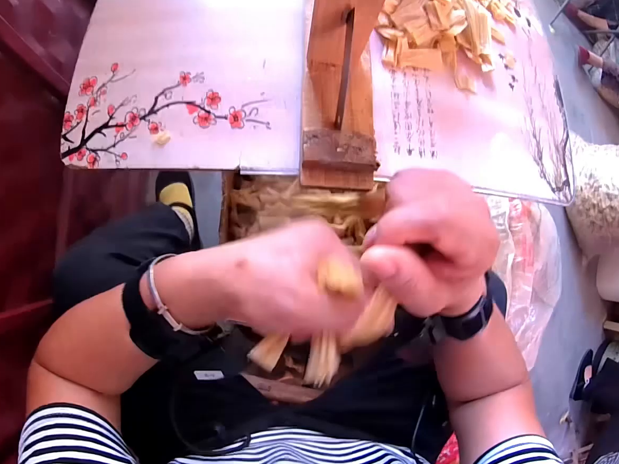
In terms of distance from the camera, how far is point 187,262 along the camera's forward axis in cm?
19.1

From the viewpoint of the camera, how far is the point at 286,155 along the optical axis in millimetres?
267

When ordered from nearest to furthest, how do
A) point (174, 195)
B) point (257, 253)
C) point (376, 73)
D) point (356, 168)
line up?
point (257, 253) < point (356, 168) < point (376, 73) < point (174, 195)

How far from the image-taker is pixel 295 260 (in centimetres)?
17.8

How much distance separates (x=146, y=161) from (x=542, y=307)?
75.7 cm

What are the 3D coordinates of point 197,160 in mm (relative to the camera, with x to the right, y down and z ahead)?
(-93, -60, 254)

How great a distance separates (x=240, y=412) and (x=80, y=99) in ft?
1.329

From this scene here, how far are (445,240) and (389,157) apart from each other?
0.512 feet

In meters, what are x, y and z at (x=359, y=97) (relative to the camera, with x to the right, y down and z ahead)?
(0.044, -0.113, 0.255)

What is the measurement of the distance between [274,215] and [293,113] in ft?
0.868

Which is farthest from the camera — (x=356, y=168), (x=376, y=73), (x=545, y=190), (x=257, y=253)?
(x=545, y=190)

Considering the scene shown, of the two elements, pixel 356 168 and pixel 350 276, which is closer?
pixel 350 276

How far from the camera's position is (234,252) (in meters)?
0.184

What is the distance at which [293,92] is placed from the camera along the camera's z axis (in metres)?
0.268

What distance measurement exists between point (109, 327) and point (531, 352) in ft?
2.540

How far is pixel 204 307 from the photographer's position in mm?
185

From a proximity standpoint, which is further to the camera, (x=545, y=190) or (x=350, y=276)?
(x=545, y=190)

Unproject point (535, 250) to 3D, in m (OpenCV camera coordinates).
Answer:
(0.465, 0.036, 0.546)

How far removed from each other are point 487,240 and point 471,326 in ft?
0.361

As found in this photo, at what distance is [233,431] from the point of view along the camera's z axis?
13.16 inches

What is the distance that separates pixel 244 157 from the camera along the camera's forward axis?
0.261 meters

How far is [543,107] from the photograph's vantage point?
33.0 centimetres

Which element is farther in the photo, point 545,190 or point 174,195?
point 174,195
